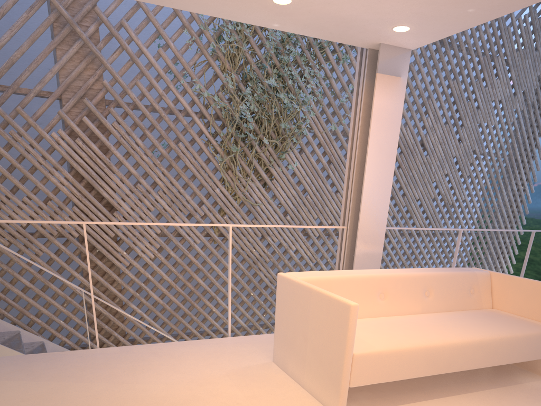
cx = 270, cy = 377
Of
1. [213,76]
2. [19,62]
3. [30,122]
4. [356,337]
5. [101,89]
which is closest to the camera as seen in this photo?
[356,337]

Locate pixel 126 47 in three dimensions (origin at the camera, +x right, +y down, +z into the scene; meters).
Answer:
(-0.85, -1.94, 2.56)

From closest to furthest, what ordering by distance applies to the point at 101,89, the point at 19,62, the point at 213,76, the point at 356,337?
the point at 356,337 < the point at 101,89 < the point at 213,76 < the point at 19,62

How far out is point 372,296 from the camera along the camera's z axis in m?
1.63

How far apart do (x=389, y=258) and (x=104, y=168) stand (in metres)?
3.93

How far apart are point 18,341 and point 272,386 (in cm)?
189

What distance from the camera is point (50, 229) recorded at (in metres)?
2.70

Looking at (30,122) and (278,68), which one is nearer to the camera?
(30,122)

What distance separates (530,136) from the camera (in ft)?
14.9

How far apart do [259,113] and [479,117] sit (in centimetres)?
239

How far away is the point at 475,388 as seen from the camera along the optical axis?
157 cm

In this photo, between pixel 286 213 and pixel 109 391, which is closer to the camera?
pixel 109 391

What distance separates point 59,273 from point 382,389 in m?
2.35

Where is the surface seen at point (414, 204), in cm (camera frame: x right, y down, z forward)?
(136, -164, 410)

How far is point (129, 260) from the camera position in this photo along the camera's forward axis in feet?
9.85

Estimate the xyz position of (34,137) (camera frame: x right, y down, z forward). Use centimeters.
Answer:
(-203, -207, 374)

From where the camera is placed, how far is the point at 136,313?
3.22 metres

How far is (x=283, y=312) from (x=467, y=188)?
380 cm

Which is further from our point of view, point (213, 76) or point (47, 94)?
point (213, 76)

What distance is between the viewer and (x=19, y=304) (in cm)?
417

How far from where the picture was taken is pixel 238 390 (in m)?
1.46

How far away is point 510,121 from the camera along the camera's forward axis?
433cm

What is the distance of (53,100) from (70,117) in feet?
0.37
